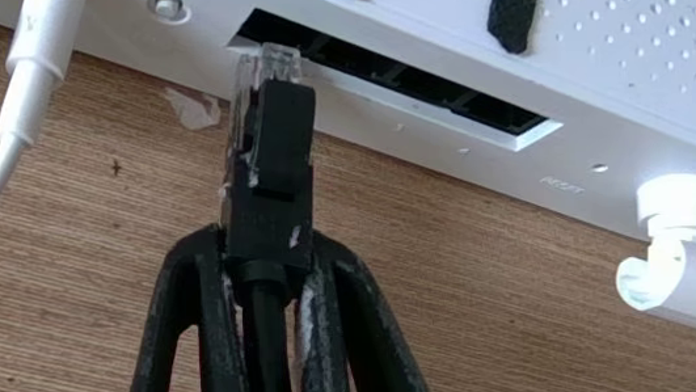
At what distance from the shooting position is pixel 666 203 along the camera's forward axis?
0.160 metres

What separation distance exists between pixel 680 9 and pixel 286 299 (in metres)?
0.087

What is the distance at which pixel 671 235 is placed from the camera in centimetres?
15.8

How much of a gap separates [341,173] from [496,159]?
27 millimetres

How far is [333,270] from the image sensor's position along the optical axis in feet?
0.363

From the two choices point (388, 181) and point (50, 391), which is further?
point (388, 181)

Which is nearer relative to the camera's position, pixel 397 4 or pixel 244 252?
pixel 244 252

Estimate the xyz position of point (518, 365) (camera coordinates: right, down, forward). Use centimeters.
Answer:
(3.0, 3.1, 16.0)

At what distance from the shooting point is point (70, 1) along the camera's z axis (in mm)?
113

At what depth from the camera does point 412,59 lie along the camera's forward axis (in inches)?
5.28

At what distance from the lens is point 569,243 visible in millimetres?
176

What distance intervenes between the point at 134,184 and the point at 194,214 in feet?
0.036

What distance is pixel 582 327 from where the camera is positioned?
0.170 metres

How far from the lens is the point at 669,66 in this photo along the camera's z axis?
15.0cm

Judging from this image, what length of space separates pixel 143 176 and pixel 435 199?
5.6cm

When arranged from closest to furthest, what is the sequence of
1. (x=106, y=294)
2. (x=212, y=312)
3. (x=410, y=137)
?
(x=212, y=312) < (x=106, y=294) < (x=410, y=137)

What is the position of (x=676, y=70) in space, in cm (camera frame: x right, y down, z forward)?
(5.1, -1.9, 15.1)
